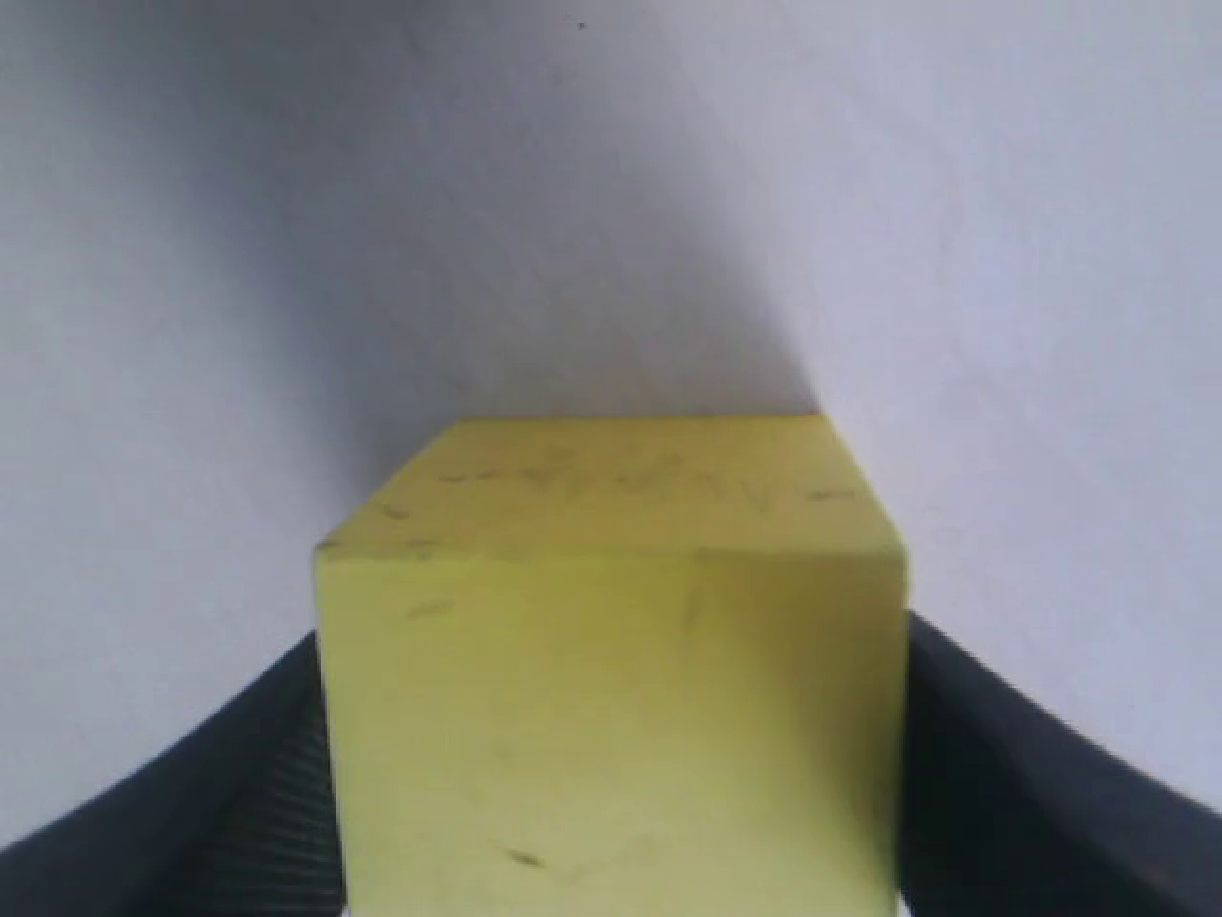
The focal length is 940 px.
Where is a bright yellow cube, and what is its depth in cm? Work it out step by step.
Pixel: (611, 575)
Edges: (321, 665), (905, 665)
Size in pixels = 905 − 321 = 584 px
True size ≈ 6.0 cm
Depth = focal length × true size ÷ size in pixels = 940 × 6.0 ÷ 584 = 9.7 cm
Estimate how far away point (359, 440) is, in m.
0.158
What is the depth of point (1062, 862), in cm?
8.3
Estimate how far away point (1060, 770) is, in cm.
8.4
